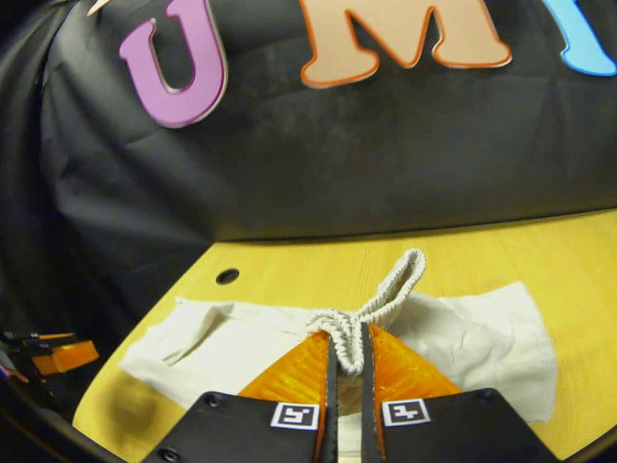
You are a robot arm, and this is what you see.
What's the difference between how far pixel [208, 149] is and how far pixel [560, 120] is from the camera? 206 mm
which of pixel [332, 108] and pixel [147, 136] does the camera see from farther away pixel [147, 136]
So how far is pixel [262, 112] from pixel [514, 108]? 382 mm
Say the depth of pixel [514, 108]. 256 mm
Give me the depth of pixel [197, 110]. 392 mm
Along the viewing direction, how far away is pixel [262, 112]? 367 mm
